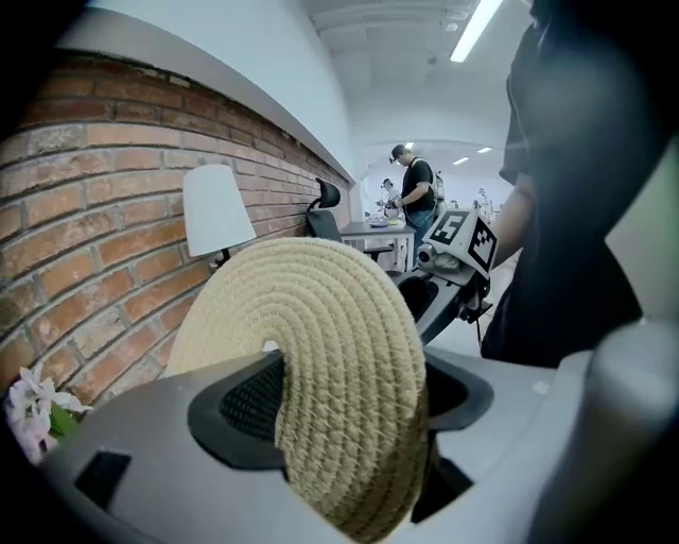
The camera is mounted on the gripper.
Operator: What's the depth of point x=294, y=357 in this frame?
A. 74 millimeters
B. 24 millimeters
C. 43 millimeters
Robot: A. 74 millimeters
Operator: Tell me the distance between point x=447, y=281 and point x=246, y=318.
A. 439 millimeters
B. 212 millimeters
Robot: B. 212 millimeters
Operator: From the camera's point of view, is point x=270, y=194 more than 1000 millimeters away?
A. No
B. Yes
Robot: A. No
